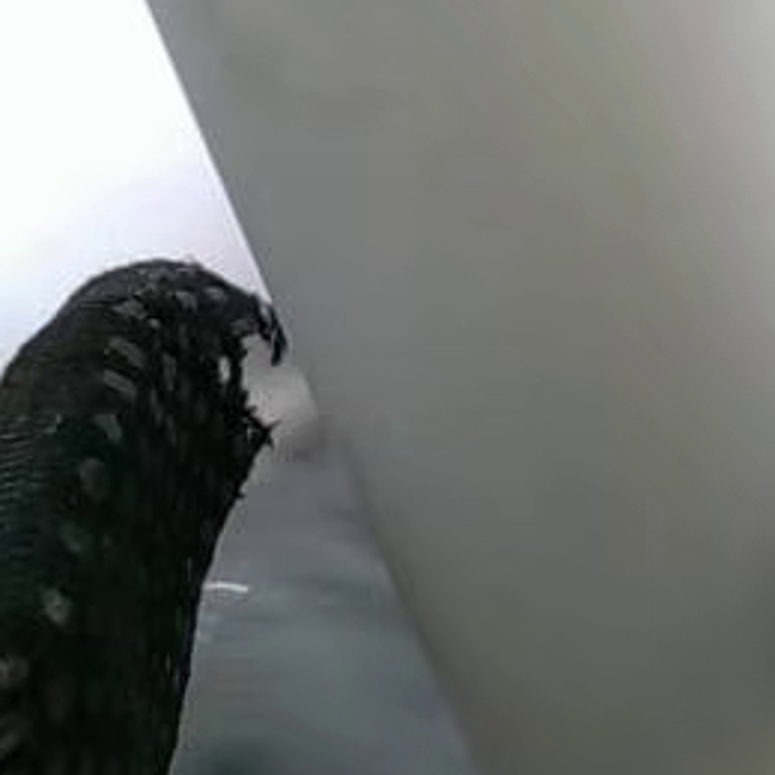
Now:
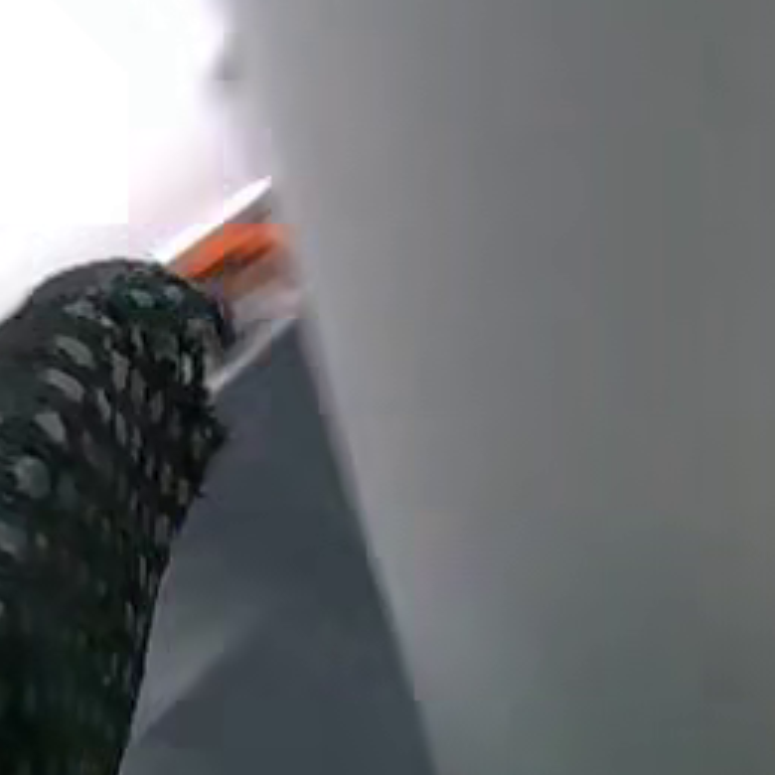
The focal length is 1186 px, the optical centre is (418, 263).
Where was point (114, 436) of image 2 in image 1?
on the gripper
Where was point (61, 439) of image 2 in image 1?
on the gripper
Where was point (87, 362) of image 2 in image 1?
on the gripper
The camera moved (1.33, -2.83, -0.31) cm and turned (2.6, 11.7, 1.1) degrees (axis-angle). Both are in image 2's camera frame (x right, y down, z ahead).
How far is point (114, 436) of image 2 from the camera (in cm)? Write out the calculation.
Same point in image 1: it moves with the camera, so can't triangulate
Depth by eye ≈ 7.2 cm
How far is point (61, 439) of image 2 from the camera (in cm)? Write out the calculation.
Same point in image 1: it moves with the camera, so can't triangulate
Depth by eye ≈ 6.9 cm
